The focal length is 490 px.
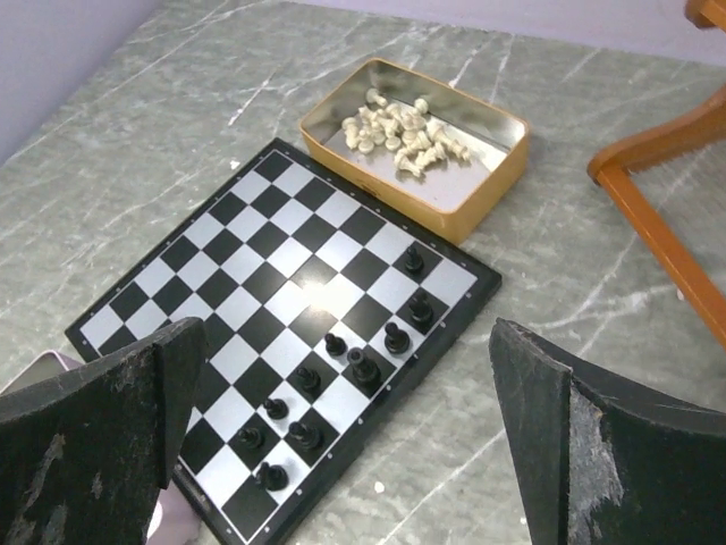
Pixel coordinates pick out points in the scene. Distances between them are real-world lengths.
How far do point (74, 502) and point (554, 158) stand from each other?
455 millimetres

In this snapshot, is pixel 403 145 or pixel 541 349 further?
pixel 403 145

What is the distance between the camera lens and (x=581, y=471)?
8.8 centimetres

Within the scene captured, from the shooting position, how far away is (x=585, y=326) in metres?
0.370

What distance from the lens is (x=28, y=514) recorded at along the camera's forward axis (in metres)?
0.072

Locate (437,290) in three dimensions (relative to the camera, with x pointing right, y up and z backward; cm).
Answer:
(5.9, -1.4, -39.3)

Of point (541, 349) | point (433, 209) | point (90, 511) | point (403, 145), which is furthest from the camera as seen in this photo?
point (403, 145)

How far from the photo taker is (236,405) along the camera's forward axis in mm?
383

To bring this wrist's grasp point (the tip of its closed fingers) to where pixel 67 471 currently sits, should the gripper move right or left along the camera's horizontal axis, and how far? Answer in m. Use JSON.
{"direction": "left", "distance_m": 0.044}

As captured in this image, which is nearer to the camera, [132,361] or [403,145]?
[132,361]

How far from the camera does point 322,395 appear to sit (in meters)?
0.371

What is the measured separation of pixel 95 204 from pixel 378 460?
429mm

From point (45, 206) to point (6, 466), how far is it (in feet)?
2.002

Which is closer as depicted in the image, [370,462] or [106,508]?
[106,508]

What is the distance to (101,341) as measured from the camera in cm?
44.2

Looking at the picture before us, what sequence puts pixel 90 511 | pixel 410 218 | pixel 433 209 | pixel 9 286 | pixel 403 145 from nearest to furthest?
pixel 90 511
pixel 433 209
pixel 410 218
pixel 403 145
pixel 9 286

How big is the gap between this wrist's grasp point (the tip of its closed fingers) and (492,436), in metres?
0.241

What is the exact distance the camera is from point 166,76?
65.0 centimetres

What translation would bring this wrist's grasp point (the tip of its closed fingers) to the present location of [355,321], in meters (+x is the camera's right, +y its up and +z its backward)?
(-0.001, -0.021, -0.245)

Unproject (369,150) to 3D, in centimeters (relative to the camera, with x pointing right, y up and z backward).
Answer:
(0.6, 12.3, -49.5)

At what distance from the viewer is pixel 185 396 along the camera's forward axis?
134 millimetres

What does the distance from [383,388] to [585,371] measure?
275 mm

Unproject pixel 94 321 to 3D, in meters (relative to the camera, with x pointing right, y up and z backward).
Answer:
(-0.248, -0.046, -0.454)

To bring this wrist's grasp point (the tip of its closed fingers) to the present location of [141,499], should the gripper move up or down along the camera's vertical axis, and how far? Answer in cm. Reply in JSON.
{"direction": "down", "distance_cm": 3.2}

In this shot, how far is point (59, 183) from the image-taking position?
0.589m

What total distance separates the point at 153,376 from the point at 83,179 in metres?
0.564

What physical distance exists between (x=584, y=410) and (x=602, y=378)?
12 mm
